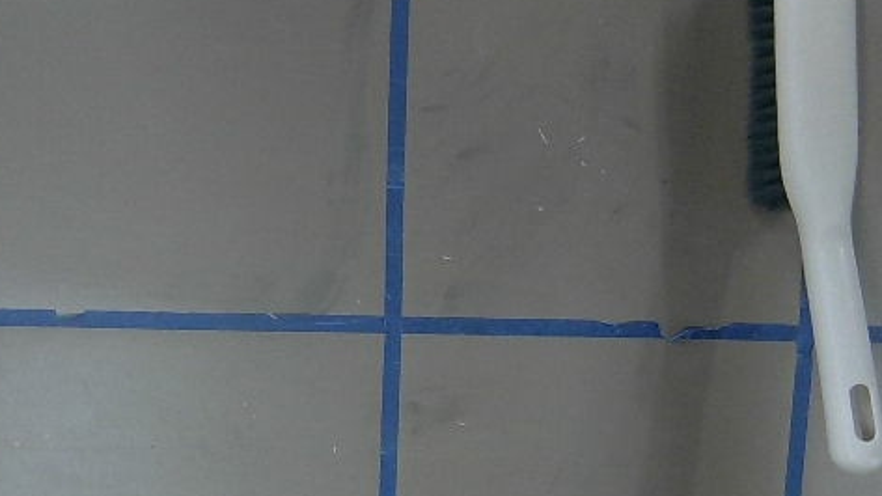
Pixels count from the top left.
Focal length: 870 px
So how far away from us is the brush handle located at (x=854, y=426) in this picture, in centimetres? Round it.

About 42 centimetres from the camera.

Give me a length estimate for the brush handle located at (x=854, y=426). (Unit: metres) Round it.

Somewhere around 0.12 metres.

